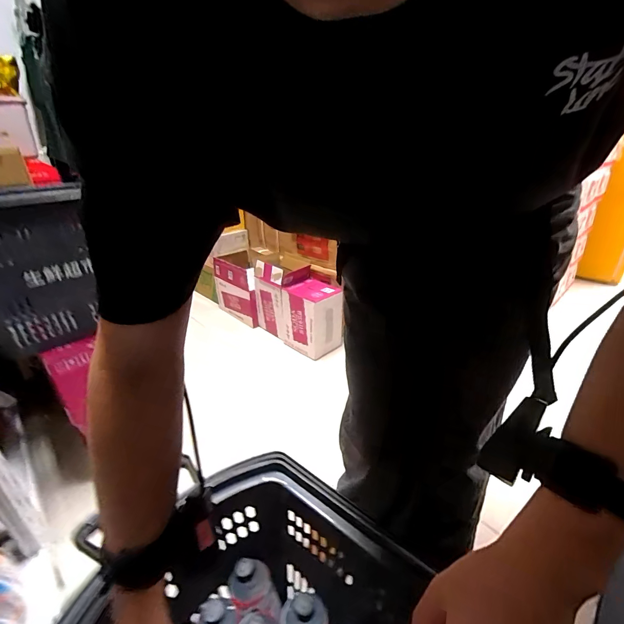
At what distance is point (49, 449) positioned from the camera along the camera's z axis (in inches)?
43.98

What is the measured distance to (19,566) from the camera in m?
0.633

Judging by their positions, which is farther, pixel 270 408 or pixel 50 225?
pixel 270 408

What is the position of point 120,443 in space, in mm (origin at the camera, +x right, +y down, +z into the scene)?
(-151, 104, 260)

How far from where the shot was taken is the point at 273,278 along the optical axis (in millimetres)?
1522

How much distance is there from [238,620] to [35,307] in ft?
2.496

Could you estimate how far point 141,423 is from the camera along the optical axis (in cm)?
27.2

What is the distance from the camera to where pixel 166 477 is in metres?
0.301

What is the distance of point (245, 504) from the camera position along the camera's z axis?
0.529m

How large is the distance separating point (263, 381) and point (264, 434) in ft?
0.834

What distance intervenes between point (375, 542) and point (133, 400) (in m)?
0.396

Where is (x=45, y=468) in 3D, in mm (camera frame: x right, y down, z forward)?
(-853, 500, 1059)

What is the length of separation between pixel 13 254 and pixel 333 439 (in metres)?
1.393

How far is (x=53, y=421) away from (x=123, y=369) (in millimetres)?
1274

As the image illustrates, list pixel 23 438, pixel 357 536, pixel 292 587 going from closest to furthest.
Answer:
1. pixel 357 536
2. pixel 292 587
3. pixel 23 438

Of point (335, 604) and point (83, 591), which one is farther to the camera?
point (335, 604)

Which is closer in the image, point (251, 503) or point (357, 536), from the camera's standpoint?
point (357, 536)

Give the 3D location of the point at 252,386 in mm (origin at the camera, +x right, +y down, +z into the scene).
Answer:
(-303, 376, 1678)

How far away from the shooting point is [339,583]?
0.546 m

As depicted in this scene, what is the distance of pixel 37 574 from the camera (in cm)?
66.8

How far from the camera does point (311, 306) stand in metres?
1.356

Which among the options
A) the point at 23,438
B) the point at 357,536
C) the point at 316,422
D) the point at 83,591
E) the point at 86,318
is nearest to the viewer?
the point at 83,591

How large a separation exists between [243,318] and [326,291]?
19.50 inches
